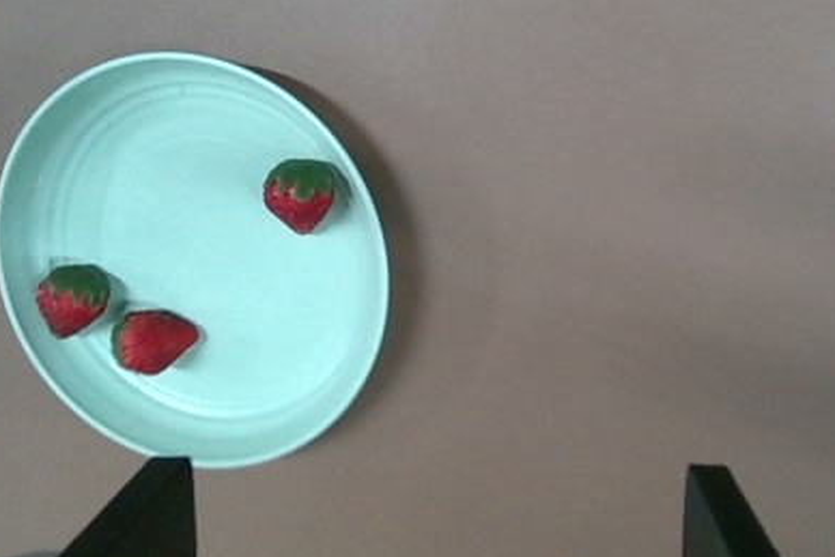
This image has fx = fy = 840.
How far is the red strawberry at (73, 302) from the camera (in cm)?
41.4
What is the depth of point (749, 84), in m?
0.349
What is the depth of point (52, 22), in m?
0.401
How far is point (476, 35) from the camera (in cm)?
36.6
